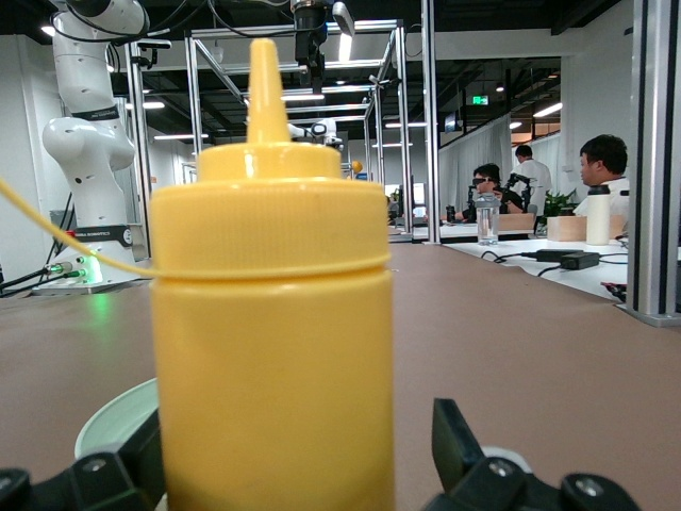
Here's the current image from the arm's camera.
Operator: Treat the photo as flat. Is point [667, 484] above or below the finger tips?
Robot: below
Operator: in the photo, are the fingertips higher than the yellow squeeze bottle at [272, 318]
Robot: no
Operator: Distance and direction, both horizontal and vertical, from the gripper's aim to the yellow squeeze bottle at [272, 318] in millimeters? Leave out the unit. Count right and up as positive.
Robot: [-5, 55]
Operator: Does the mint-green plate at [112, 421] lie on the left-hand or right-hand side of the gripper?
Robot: left
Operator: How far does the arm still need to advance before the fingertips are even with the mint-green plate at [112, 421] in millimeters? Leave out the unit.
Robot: 113
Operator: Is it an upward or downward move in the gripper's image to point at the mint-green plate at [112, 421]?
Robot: down
